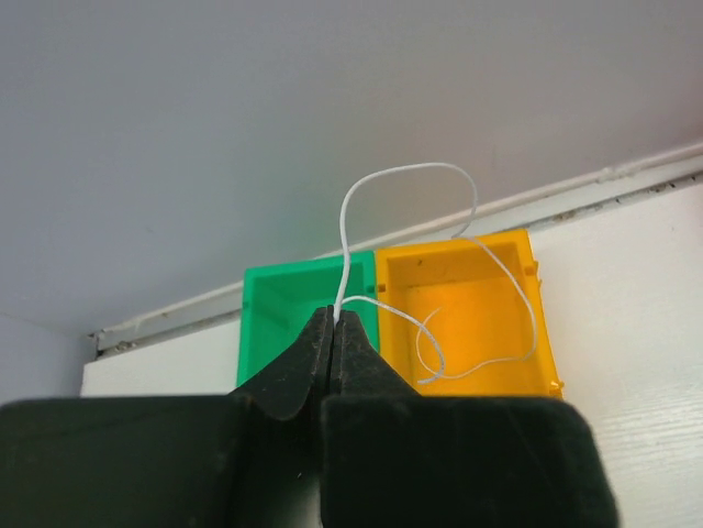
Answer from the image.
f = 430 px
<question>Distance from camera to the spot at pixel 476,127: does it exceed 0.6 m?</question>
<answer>No</answer>
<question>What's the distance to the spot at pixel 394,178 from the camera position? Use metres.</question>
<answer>~0.366 m</answer>
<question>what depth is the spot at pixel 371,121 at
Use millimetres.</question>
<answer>~301 mm</answer>
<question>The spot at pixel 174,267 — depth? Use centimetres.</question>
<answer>~43.5 cm</answer>
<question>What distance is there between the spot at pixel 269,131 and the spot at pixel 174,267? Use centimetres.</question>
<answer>~21.1 cm</answer>
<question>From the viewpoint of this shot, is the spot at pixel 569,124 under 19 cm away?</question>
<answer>No</answer>
